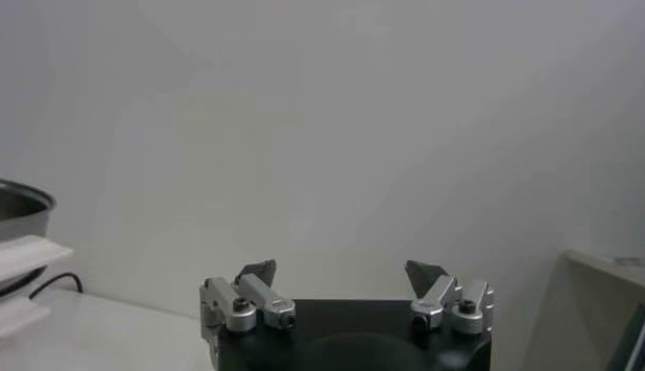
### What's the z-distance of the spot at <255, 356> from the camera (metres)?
around 0.125 metres

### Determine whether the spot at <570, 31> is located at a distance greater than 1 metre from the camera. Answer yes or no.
no

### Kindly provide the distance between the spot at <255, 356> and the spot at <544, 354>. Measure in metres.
around 0.711 metres

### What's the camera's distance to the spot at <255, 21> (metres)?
around 0.590 metres

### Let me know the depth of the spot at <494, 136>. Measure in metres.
around 0.585 metres

